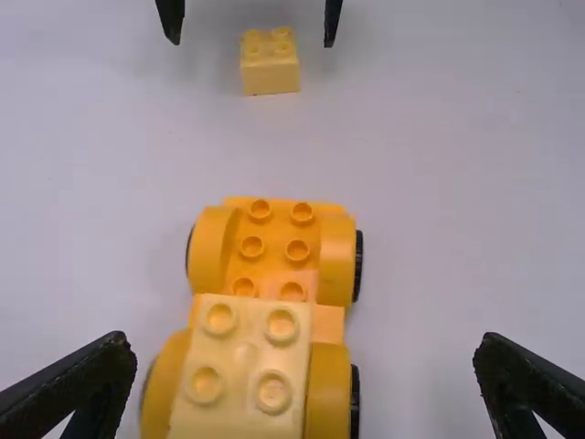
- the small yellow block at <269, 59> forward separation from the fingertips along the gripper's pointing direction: 13.9 cm.
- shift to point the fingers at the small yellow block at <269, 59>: 1.7 cm to the left and 6.7 cm up.
